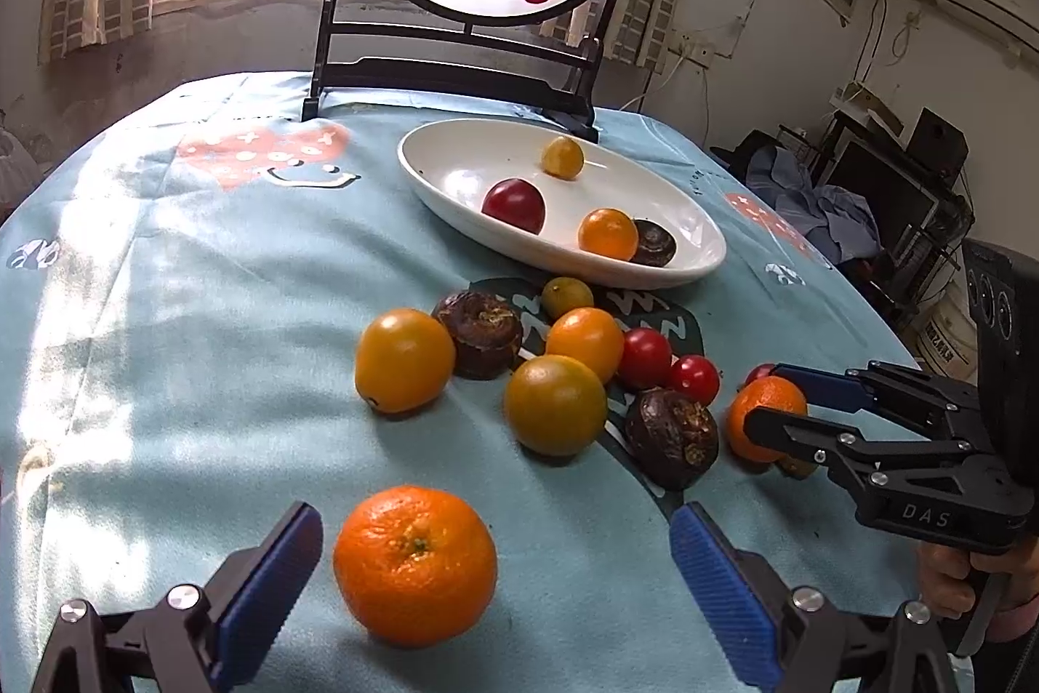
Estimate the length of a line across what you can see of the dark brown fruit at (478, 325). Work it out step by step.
Actual size ≈ 4.0 cm
Edge pixels: (465, 291), (498, 374)
Size in the image = √((498 − 465)² + (374 − 291)²) = 89 px
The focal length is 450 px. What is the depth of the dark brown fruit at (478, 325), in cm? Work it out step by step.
Depth = focal length × actual size / size in the image = 450 × 4.0 / 89 = 20.2 cm
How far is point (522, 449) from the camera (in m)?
0.175
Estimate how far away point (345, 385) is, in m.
0.175
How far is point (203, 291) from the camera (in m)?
0.188
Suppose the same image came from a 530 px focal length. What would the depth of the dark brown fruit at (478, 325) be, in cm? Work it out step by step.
Depth = focal length × actual size / size in the image = 530 × 4.0 / 89 = 23.8 cm
